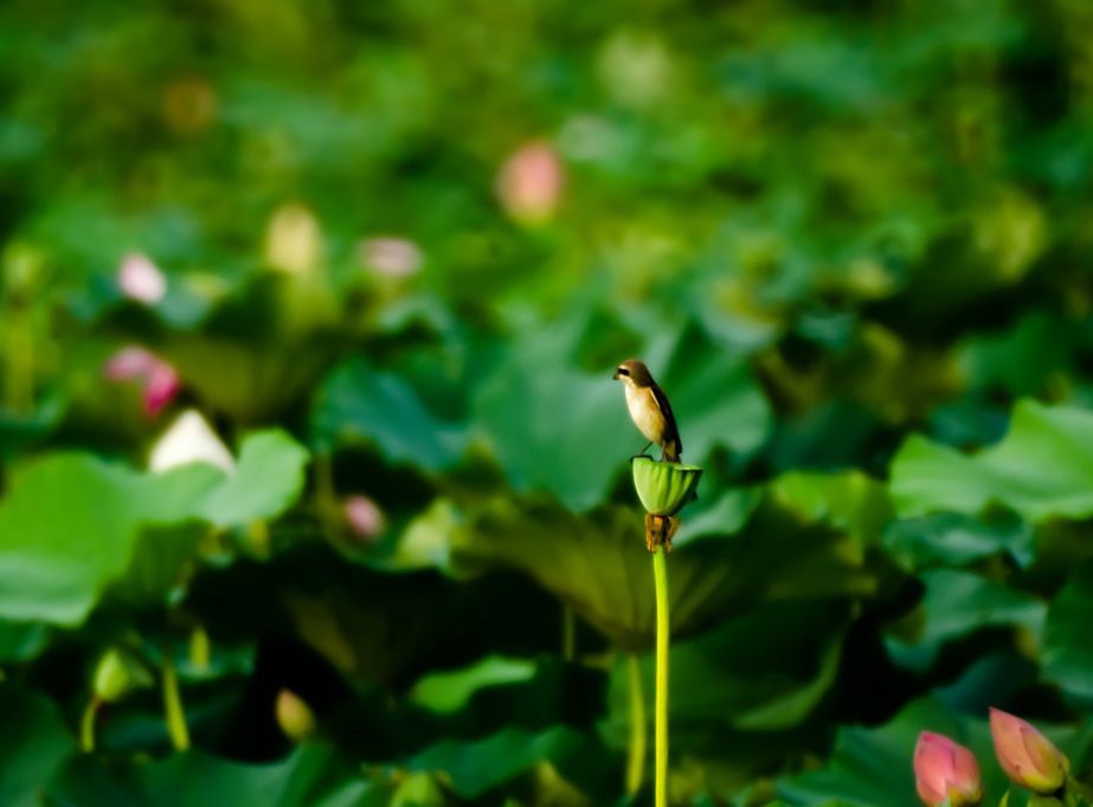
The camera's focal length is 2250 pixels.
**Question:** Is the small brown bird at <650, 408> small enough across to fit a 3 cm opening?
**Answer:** no

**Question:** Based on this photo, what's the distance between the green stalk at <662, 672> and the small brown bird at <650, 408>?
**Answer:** 35 cm

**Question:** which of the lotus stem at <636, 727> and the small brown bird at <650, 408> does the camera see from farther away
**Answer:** the lotus stem

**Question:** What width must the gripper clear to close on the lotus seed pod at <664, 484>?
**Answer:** 8 cm

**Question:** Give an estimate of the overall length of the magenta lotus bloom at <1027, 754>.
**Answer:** 14 cm

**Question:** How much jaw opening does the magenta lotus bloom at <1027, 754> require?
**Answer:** 7 cm

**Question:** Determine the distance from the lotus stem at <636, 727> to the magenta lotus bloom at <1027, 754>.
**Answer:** 77 cm

